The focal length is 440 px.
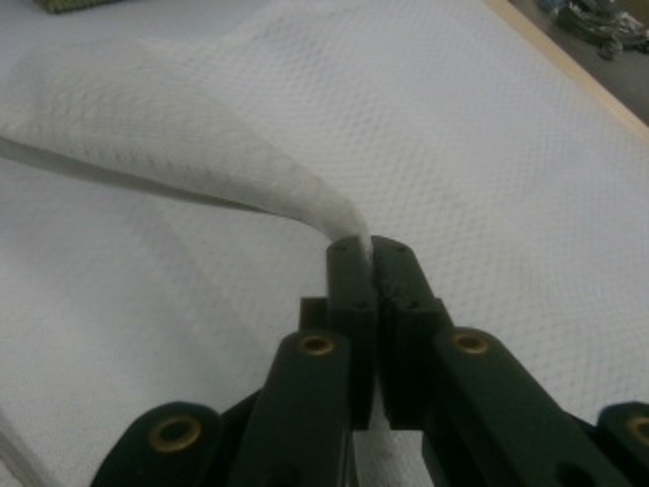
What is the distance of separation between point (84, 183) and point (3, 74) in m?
0.08

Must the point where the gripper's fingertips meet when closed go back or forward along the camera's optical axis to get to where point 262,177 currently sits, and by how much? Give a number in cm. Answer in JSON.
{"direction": "forward", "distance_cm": 2.3}

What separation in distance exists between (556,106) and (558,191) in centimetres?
8.6

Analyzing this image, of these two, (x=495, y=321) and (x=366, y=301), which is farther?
(x=495, y=321)

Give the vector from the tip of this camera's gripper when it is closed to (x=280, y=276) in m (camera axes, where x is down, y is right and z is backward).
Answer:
(0.009, -0.029, -0.091)

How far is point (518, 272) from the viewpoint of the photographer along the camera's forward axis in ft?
0.80

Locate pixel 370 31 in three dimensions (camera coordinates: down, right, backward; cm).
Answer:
(-15.2, 3.3, -31.5)

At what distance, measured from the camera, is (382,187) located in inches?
9.72

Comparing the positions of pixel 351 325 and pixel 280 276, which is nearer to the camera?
pixel 351 325

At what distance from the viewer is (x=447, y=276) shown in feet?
0.76

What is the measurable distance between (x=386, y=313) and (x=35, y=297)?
156 mm

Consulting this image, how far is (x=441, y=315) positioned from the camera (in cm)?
7.8

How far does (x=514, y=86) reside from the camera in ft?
1.08

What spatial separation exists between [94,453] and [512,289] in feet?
0.68

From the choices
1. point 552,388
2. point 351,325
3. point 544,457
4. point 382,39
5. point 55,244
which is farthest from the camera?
point 382,39

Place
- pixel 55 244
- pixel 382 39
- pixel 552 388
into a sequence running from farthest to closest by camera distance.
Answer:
pixel 382 39, pixel 552 388, pixel 55 244

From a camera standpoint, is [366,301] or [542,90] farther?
[542,90]

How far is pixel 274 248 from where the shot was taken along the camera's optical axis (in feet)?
0.69

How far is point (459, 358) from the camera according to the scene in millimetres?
66

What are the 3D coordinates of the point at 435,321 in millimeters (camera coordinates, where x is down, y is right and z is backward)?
(14, 19, -78)

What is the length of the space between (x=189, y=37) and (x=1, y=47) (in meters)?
0.10

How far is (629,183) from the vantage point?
31.1 cm

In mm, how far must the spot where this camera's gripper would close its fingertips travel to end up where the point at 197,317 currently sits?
100

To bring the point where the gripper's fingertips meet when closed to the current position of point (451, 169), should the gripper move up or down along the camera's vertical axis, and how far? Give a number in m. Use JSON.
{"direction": "up", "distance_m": 0.052}

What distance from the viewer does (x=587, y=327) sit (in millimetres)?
239

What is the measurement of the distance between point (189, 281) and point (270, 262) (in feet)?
0.12

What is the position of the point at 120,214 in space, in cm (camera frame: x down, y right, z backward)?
(-1.3, -9.2, -19.8)
